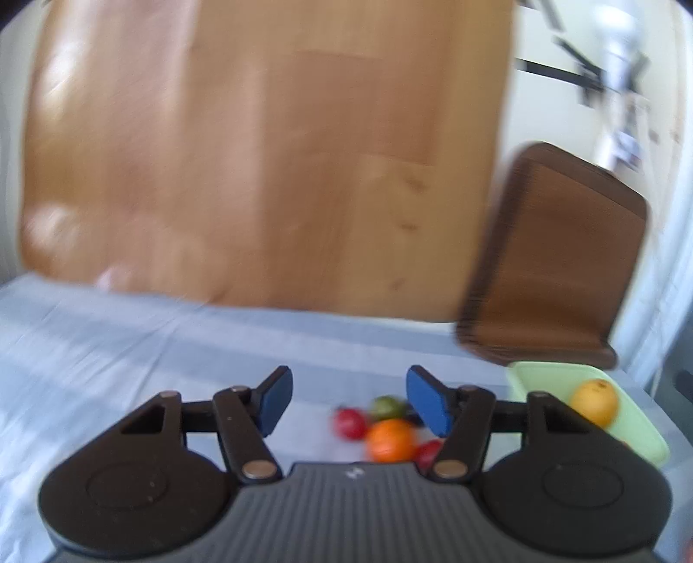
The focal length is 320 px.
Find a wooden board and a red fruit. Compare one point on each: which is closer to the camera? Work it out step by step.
Wooden board: at (260, 165), depth ≈ 35.2 cm
Red fruit: at (349, 423), depth ≈ 23.5 cm
Compare the depths: 23.5 < 35.2
Answer: red fruit
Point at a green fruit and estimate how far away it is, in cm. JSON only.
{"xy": [386, 405], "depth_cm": 25.8}
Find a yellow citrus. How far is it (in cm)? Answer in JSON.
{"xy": [594, 401], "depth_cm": 25.8}
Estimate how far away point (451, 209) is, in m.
0.39
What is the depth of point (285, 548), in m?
0.04
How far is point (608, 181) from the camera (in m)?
0.35
